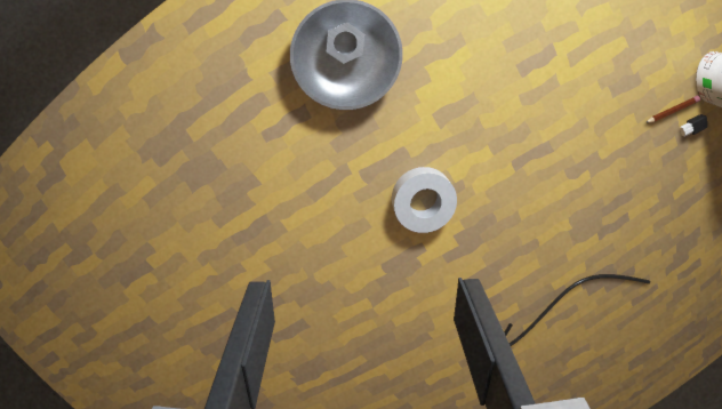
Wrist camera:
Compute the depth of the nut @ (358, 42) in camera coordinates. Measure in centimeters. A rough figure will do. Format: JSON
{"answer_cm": 38}
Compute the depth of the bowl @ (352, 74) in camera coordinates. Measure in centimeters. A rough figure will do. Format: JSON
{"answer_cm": 41}
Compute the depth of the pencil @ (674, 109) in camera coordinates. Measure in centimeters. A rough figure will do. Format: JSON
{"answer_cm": 44}
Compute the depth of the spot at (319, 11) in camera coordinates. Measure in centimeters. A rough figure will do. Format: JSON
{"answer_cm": 37}
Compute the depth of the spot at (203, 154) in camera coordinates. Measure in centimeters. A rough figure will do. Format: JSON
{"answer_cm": 43}
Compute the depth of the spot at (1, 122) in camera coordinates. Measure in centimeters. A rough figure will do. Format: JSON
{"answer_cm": 116}
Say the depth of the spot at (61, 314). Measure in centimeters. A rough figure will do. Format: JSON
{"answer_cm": 48}
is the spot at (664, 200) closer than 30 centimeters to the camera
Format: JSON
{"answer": false}
